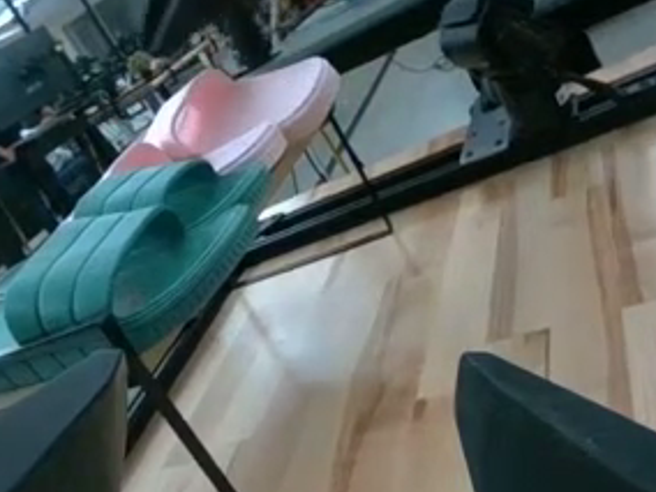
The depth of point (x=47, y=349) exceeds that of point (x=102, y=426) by 34.7 cm.
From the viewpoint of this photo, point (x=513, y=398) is 9.2 cm away.
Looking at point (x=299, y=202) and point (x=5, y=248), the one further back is point (x=5, y=248).
